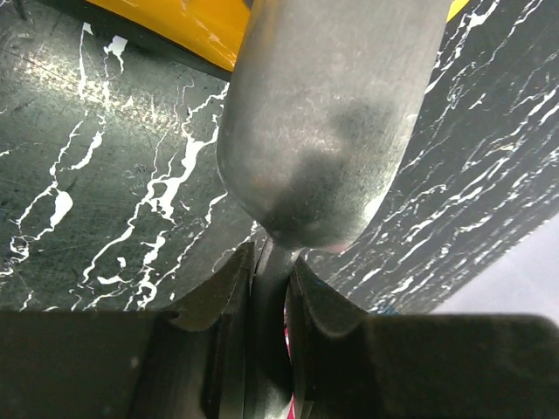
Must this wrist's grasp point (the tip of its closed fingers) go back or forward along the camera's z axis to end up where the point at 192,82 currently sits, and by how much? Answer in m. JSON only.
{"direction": "forward", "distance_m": 0.025}

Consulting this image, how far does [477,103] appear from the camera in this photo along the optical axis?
29.0 cm

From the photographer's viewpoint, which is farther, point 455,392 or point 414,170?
point 414,170

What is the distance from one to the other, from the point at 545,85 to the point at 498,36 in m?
0.12

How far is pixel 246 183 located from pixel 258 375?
0.187 ft

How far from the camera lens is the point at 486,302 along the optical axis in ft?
2.30

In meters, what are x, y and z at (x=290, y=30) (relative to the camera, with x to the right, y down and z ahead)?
(0.004, -0.045, 0.084)

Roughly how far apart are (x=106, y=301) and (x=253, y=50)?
244 mm

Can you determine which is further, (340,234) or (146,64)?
(146,64)

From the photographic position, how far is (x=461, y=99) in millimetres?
278

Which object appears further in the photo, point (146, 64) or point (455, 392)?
point (146, 64)

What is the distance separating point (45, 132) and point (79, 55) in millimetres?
42

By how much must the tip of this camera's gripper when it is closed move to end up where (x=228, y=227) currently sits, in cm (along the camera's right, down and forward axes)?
(-3.3, -0.7, 11.6)

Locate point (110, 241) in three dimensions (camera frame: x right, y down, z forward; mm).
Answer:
(-108, 19, 225)

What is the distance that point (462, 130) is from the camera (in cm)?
30.8

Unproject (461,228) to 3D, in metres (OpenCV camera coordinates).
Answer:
(0.265, 0.022, 0.477)

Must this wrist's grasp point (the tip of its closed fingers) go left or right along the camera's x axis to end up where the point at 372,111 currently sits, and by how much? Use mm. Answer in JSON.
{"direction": "right", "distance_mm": 27}

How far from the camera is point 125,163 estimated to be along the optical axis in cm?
19.0

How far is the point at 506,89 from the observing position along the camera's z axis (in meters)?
0.29

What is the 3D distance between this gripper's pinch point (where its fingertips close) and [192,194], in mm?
98

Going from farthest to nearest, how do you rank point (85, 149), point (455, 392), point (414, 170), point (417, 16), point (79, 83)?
point (414, 170) > point (85, 149) > point (79, 83) > point (417, 16) > point (455, 392)

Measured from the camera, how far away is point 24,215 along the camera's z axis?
18.6cm

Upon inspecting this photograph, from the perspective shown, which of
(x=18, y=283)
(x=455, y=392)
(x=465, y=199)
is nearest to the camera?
(x=455, y=392)

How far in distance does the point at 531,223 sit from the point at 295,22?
2.321ft

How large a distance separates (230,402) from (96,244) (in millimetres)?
185

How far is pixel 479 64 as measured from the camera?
0.841 ft

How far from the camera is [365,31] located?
0.264 ft
